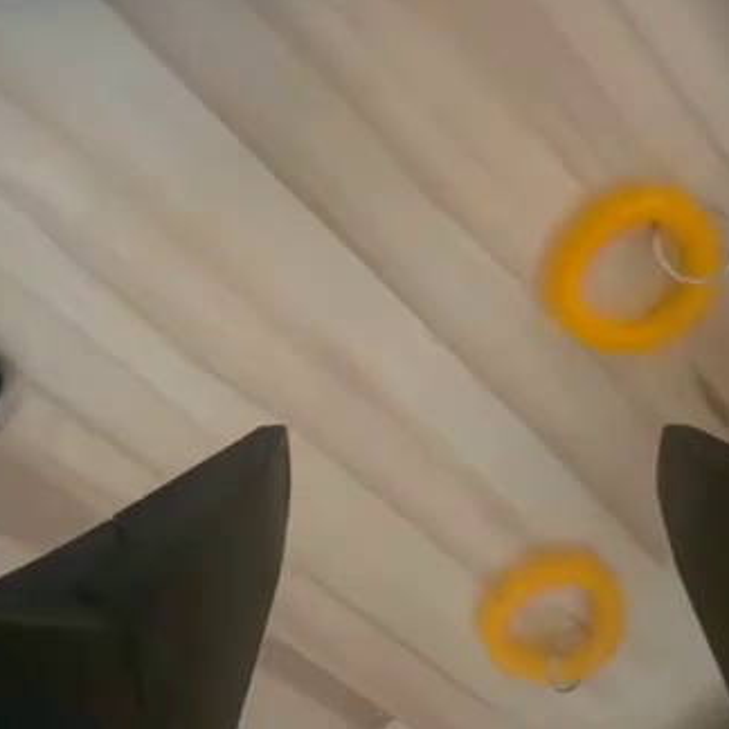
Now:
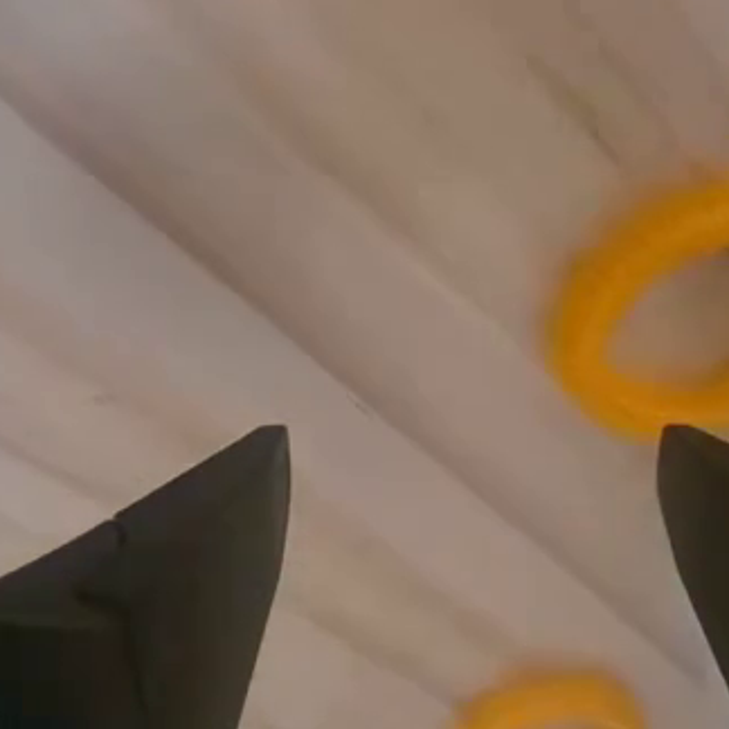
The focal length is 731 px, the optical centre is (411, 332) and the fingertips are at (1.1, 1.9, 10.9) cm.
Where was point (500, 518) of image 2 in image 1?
[514, 417]
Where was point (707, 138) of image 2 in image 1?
[626, 158]
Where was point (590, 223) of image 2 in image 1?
[563, 210]
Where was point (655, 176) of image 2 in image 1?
[598, 181]
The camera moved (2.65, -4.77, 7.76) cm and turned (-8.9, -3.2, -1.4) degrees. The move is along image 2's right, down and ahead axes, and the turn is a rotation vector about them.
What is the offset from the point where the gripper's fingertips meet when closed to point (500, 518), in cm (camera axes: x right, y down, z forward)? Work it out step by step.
Match in image 1: (514, 417)
Lens distortion: small
With the camera's turn undone = (514, 417) rotated by (8.9, 3.2, 1.4) degrees = (555, 306)
Parallax in y = 306 - 518 = -212 px
Pixels from centre = 306 - 332 = -26 px
Depth = (focal length * move down - pixels from centre * move ahead) / parallax = (731 * (-4.77) - (-26) * 7.76) / (-212) = (-3486.87 - (-201.76)) / (-212) = -3285.11 / (-212) = 15.5 cm
Right of the camera = (x - centre x) * depth / focal length = (500 - 411) * 15.5 / 731 = 1.9 cm
Down from the camera = (y - centre y) * depth / focal length = (518 - 332) * 15.5 / 731 = 3.9 cm
Offset = (right, down, depth) - fingertips = (1.9, 3.9, 15.5) - (1.1, 1.9, 10.9) = (0.8, 2.0, 4.6) cm
Between the fingers? no
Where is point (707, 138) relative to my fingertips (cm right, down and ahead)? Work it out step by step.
Match in image 1: (626, 158)
Lens distortion: small
With the camera's turn undone = (626, 158) rotated by (8.9, 3.2, 1.4) degrees = (690, 34)
Parallax in y = 34 - 138 = -104 px
Pixels from centre = 34 - 332 = -298 px
Depth = (focal length * move down - pixels from centre * move ahead) / parallax = (731 * (-4.77) - (-298) * 7.76) / (-104) = (-3486.87 - (-2312.48)) / (-104) = -1174.39 / (-104) = 11.3 cm
Right of the camera = (x - centre x) * depth / focal length = (707 - 411) * 11.3 / 731 = 4.6 cm
Down from the camera = (y - centre y) * depth / focal length = (138 - 332) * 11.3 / 731 = -3.0 cm
Offset = (right, down, depth) - fingertips = (4.6, -3.0, 11.3) - (1.1, 1.9, 10.9) = (3.5, -4.9, 0.4) cm
Between the fingers? no
